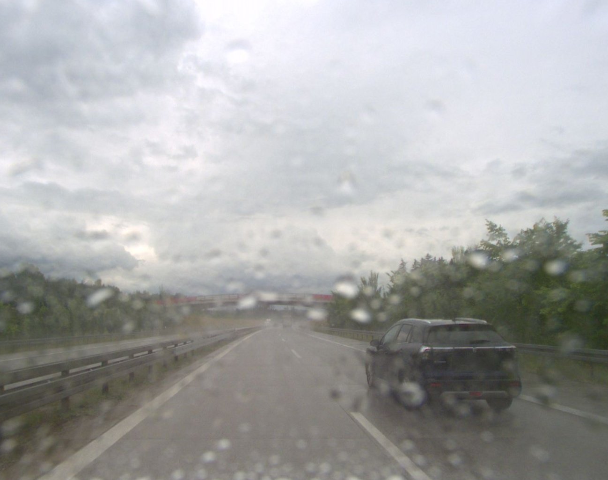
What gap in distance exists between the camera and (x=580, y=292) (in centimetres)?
1524

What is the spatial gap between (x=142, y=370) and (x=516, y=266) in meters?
16.1

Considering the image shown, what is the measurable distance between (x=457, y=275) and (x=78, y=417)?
2600 centimetres

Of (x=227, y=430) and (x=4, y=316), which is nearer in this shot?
(x=227, y=430)

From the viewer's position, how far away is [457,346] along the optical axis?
19.4 feet

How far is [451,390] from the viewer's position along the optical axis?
5689mm

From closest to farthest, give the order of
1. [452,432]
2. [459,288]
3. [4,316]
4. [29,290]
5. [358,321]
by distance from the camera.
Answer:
[452,432], [459,288], [4,316], [29,290], [358,321]

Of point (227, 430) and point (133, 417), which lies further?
point (133, 417)

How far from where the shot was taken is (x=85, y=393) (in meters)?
9.88

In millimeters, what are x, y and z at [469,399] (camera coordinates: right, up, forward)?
(2041, -1985, 5664)

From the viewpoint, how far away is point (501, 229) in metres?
22.1

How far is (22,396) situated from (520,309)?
20.5m

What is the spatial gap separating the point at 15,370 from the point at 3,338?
31.6 meters

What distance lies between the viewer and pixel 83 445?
505 centimetres

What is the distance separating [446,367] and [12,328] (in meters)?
35.2

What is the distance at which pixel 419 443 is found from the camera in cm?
547

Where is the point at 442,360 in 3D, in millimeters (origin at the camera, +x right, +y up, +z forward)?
(1765, -1573, 5957)

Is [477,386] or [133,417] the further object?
[133,417]

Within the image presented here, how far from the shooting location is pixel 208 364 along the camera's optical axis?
16.0 metres

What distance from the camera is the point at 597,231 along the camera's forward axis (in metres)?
15.5

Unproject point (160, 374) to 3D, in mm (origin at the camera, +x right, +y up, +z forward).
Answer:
(-4333, -3956, 12744)

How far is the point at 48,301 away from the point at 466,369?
40.3m

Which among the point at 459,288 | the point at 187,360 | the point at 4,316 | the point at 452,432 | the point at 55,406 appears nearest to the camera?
the point at 452,432
